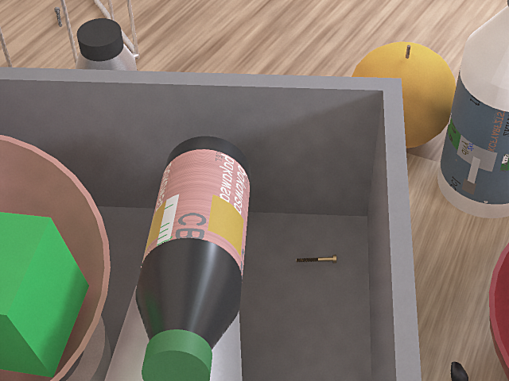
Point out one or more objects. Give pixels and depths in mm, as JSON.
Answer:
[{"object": "bottle", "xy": [193, 258], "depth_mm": 407}]

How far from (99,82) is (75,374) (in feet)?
0.56

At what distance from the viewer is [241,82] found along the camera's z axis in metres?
0.51

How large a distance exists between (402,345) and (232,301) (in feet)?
0.27

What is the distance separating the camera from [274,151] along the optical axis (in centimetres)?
55.1

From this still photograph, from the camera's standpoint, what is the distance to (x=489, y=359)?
1.721 feet

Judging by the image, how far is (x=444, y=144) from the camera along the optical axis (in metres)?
0.59

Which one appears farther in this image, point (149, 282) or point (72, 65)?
point (72, 65)

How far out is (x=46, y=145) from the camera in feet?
1.84

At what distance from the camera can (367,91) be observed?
0.51 m

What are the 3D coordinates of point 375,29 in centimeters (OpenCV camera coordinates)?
(10.2, -13.6, 73.2)

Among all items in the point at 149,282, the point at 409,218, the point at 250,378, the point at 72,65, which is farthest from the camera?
the point at 72,65

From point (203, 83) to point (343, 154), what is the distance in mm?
102

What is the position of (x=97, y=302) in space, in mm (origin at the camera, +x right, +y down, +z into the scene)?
(-79, 56, 438)

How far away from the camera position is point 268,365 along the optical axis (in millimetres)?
521

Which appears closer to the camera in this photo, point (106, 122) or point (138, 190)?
point (106, 122)

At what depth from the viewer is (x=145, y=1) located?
0.76 meters

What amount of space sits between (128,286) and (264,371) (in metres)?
0.11
